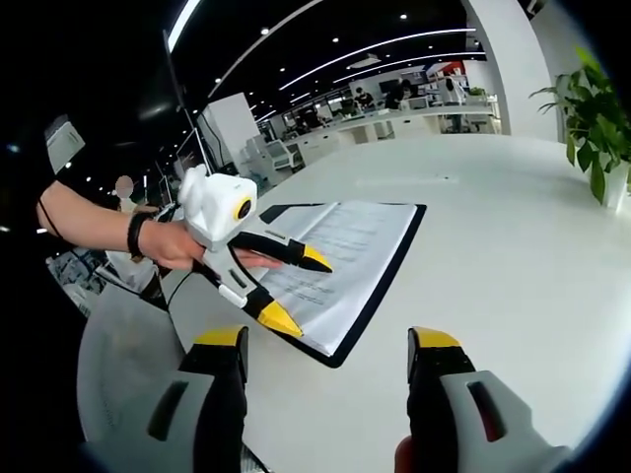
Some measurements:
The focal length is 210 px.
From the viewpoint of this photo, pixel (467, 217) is 28.4 centimeters away.
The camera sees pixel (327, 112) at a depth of 506.2 centimeters.
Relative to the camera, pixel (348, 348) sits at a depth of 19.2 centimeters.
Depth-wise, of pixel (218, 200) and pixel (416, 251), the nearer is pixel (218, 200).
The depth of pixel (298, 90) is 467.3 centimeters.
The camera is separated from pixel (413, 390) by 6.8 centimeters.
